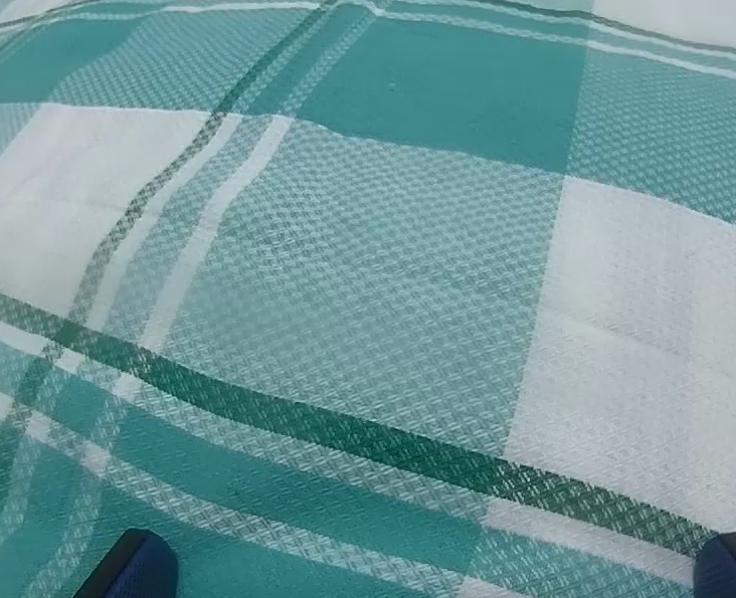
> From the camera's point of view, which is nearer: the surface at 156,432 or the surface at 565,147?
The surface at 156,432
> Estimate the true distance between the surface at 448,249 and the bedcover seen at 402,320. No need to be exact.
0.02 m
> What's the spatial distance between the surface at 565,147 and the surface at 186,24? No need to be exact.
0.15 m
